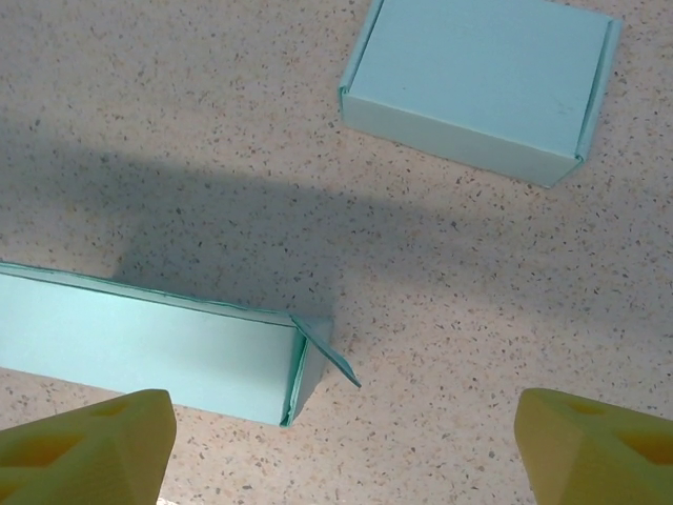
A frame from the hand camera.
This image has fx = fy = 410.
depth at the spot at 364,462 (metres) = 0.247
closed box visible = Yes
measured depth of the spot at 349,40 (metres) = 0.310
